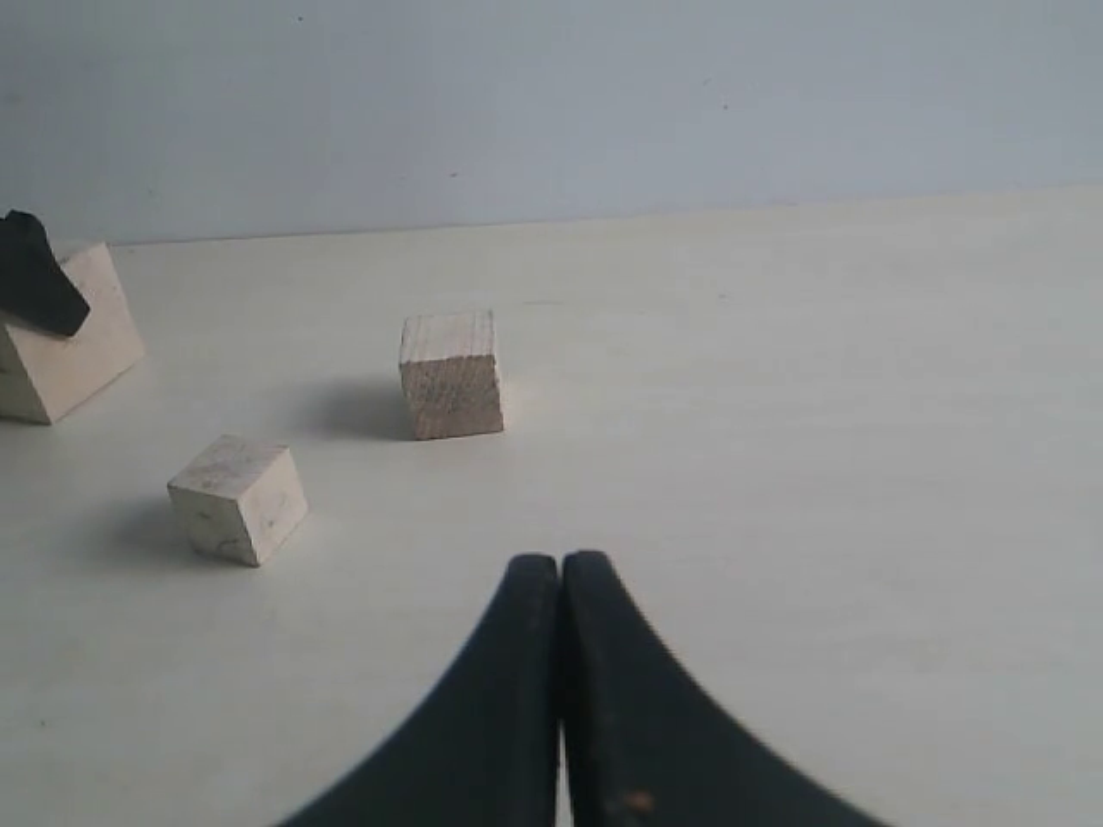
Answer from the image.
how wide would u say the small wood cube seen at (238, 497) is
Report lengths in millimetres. 61 millimetres.
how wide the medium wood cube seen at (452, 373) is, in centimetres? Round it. 5 centimetres.
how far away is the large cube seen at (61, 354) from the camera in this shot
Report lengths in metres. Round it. 0.50 metres.
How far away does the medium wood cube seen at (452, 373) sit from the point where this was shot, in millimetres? 431 millimetres.
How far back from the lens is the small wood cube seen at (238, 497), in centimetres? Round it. 36 centimetres.
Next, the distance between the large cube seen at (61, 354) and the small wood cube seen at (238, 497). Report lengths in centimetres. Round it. 21 centimetres.
